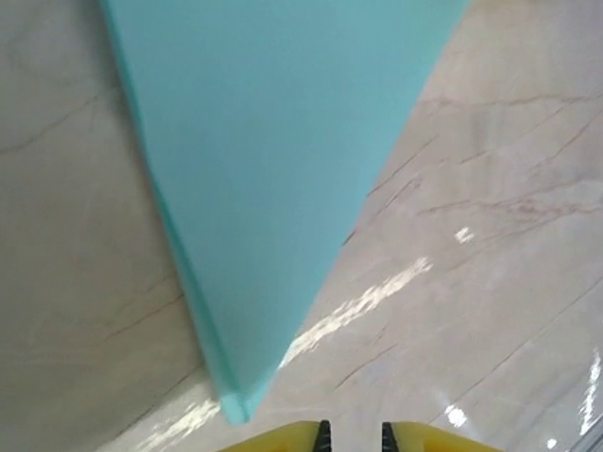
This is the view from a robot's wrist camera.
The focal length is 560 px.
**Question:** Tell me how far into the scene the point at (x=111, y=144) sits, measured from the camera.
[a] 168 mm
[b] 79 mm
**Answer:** b

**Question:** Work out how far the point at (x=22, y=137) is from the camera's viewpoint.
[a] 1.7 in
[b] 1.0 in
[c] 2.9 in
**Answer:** c

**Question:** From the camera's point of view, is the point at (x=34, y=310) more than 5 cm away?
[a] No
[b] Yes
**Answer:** b

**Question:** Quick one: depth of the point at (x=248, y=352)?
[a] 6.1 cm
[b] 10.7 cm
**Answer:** b

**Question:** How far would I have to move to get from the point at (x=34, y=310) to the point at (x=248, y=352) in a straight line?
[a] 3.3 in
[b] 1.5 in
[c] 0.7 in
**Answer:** b

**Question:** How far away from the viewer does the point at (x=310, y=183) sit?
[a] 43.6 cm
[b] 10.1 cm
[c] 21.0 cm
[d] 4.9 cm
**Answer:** b

